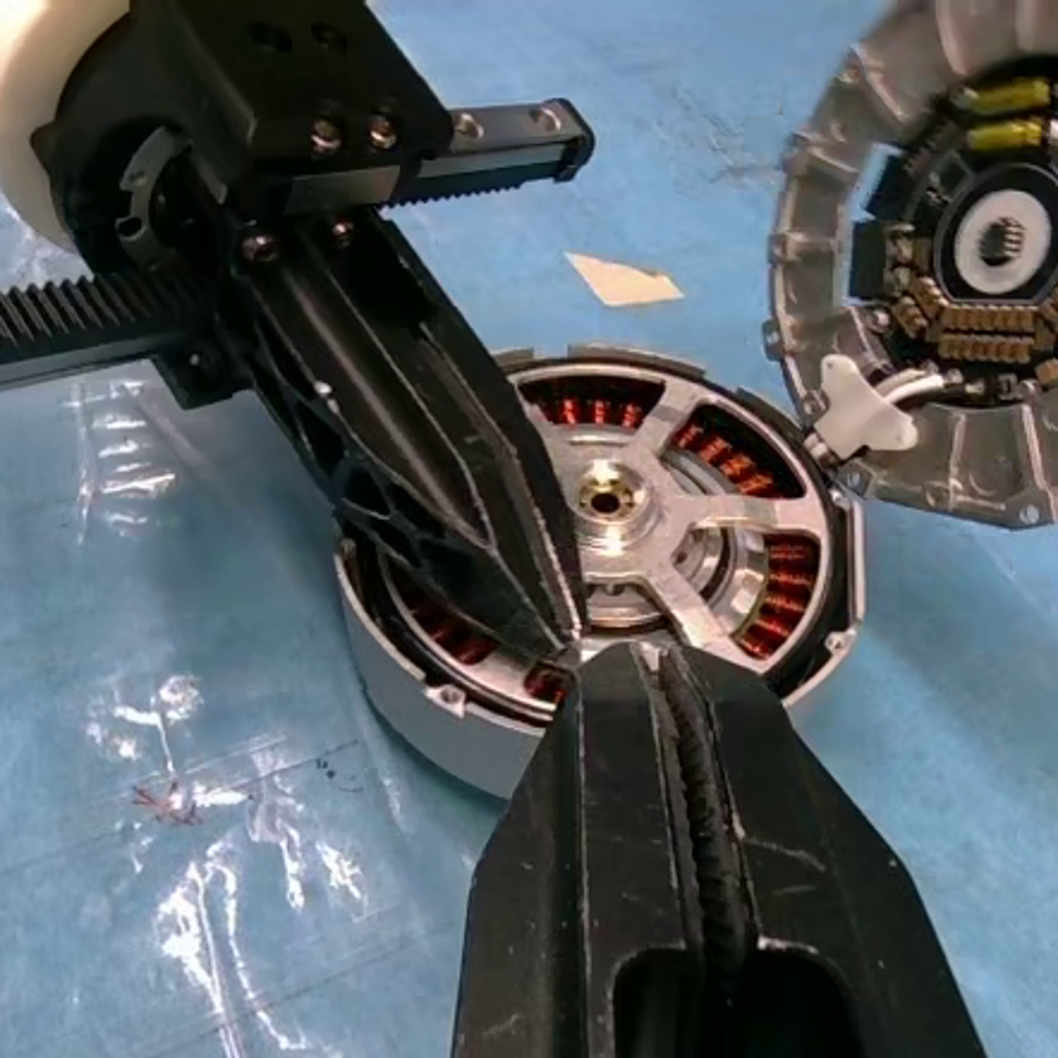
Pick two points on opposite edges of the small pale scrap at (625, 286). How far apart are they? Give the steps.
Physical span ~ 3.0 cm
Endpoints: (580, 276), (677, 299)
Span in the image = sqrt((677 - 580)**2 + (299 - 276)**2) = 100 px
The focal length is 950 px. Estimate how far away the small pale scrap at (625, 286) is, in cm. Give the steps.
Depth = focal length * physical span / span in the image = 950 * 3.0 / 100 = 28.5 cm
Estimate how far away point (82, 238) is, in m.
0.146
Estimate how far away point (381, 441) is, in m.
0.136
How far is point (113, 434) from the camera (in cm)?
22.7
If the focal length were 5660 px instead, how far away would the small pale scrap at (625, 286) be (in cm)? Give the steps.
Depth = focal length * physical span / span in the image = 5660 * 3.0 / 100 = 169.8 cm
